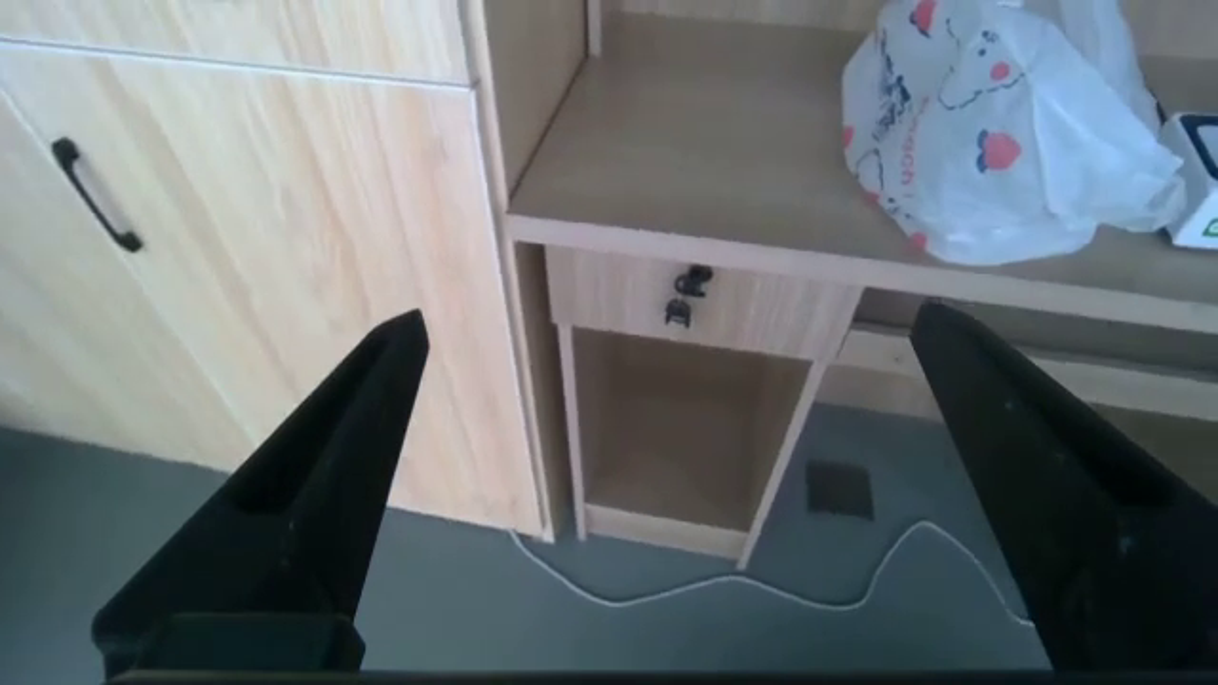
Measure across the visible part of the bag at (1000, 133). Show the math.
True size ≈ 22.3 cm
Edges: (844, 133), (1159, 133)
Size in the image = 1159 - 844 = 315 px
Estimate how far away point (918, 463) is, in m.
1.106
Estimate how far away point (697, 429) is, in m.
0.999
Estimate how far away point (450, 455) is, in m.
0.804
